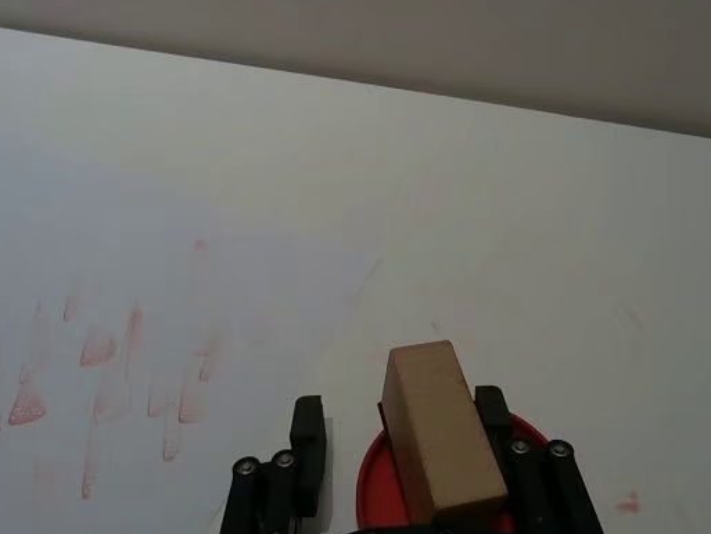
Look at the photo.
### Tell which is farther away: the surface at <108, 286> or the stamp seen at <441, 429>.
surface at <108, 286>

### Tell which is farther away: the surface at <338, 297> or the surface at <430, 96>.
surface at <430, 96>

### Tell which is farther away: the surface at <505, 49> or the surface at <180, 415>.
surface at <505, 49>

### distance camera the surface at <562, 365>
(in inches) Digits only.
8.0

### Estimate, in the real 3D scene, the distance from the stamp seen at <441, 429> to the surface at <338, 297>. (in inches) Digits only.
3.8

